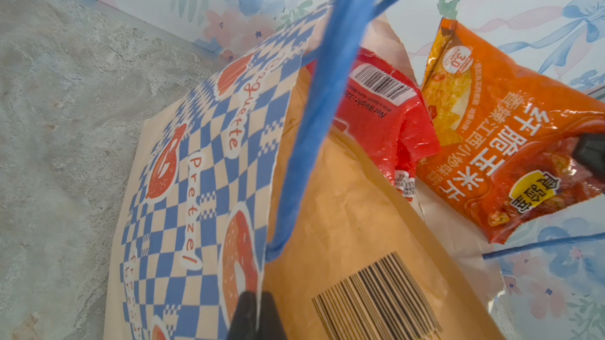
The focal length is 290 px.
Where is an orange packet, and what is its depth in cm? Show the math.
Position in the image: (510, 119)
Opposite edges: (473, 221), (550, 78)
Size in pixels = √((550 - 473)² + (221 - 78)²) = 162 px
Physical size ≈ 12.2 cm
Distance = focal length · physical size / size in pixels = 290 · 12.2 / 162 = 21.8 cm
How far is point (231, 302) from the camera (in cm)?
10.5
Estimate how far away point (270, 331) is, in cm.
7.5
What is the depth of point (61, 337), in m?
0.256
